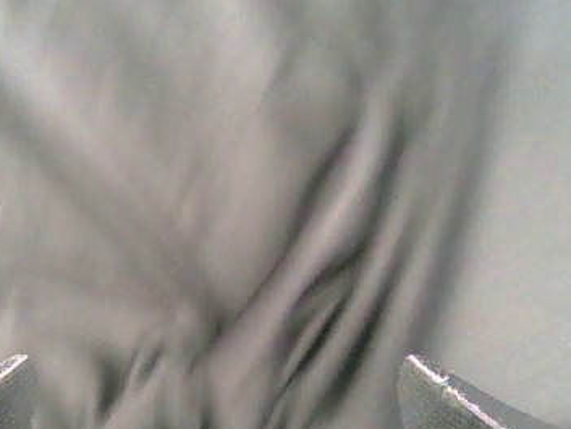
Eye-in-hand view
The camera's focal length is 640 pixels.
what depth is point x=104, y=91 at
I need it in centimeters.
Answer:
27 cm
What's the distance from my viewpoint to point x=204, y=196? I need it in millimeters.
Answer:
262 mm
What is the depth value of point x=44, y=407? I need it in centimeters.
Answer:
27 cm
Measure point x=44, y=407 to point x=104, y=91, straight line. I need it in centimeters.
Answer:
14 cm
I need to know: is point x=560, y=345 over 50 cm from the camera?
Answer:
no
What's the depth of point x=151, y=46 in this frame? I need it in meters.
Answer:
0.27 m
